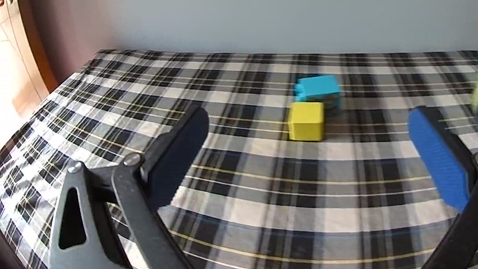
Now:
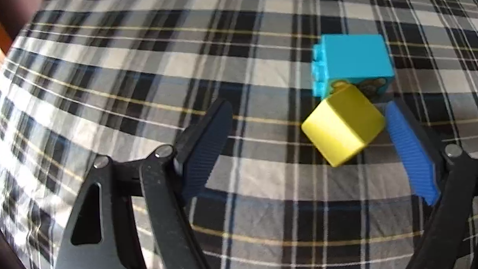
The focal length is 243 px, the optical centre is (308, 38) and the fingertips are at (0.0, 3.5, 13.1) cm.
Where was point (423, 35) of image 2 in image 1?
[376, 79]
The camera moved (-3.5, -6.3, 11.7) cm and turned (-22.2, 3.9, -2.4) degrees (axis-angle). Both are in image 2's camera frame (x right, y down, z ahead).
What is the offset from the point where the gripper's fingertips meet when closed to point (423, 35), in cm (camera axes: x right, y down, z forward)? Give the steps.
In image 1: (376, 79)
Lens distortion: too large to triangulate
Estimated depth ≈ 20.2 cm
Right of the camera ≈ 10.4 cm
Down from the camera ≈ -0.3 cm
Offset = (right, down, depth) − fingertips = (10.4, -0.3, 20.2) − (0.0, 3.5, 13.1) = (10.4, -3.8, 7.1) cm
Between the fingers? no
